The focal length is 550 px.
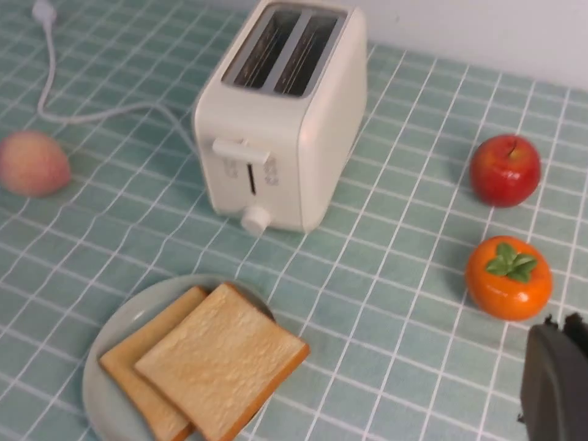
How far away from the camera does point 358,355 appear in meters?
0.553

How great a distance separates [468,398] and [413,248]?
0.590ft

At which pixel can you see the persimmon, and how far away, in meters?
[508, 278], 0.523 meters

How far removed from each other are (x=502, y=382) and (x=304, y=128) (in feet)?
1.010

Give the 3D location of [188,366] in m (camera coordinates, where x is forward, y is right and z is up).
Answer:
(0.526, -0.098, -0.136)

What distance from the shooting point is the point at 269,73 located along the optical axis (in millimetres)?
576

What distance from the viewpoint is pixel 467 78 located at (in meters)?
0.802

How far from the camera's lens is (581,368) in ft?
0.284

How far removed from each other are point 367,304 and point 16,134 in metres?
0.466

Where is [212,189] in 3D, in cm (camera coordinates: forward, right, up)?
(61.6, -8.8, 3.4)

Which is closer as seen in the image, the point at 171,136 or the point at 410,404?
the point at 410,404

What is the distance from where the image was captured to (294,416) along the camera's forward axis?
0.521m

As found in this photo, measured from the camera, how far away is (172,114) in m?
0.772

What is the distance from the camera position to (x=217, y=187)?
0.610 metres

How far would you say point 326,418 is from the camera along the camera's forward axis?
516mm

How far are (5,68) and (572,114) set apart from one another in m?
0.860

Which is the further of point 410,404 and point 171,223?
point 171,223

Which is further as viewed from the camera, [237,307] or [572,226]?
[572,226]
